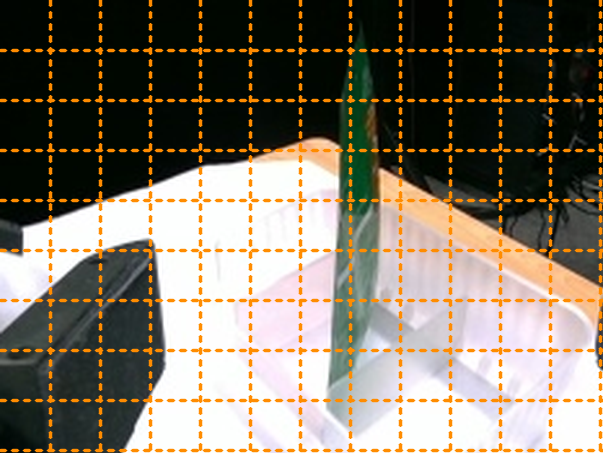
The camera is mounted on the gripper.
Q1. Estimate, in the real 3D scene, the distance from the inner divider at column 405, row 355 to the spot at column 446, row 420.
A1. about 5.8 centimetres

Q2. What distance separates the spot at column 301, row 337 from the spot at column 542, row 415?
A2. about 18.7 centimetres

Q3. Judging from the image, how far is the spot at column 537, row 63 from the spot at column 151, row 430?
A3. about 161.2 centimetres

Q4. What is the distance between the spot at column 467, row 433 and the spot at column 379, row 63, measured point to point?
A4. about 141.4 centimetres

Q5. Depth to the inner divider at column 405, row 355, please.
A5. about 36.2 centimetres

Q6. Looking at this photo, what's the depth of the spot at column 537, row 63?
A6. about 163.6 centimetres

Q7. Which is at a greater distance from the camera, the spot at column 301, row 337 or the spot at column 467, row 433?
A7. the spot at column 301, row 337

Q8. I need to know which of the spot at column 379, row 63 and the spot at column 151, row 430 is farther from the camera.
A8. the spot at column 379, row 63

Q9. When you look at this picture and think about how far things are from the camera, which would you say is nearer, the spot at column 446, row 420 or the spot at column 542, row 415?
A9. the spot at column 542, row 415

